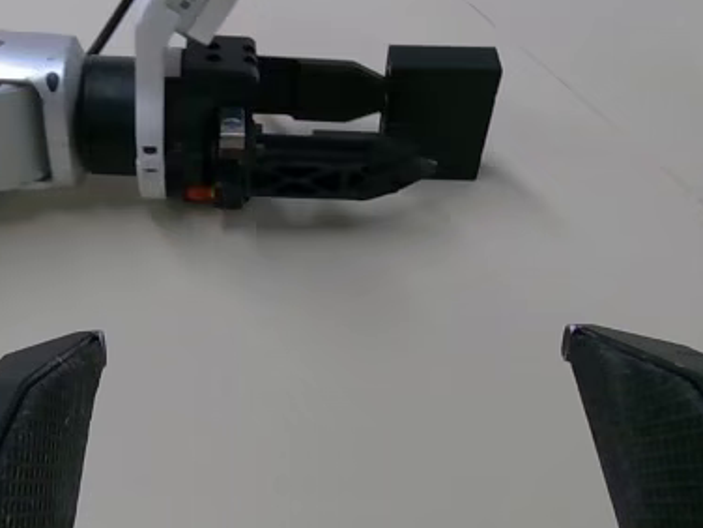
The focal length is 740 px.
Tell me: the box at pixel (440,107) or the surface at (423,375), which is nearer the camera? Between the box at pixel (440,107) and the surface at (423,375), the one that comes first in depth is the surface at (423,375).
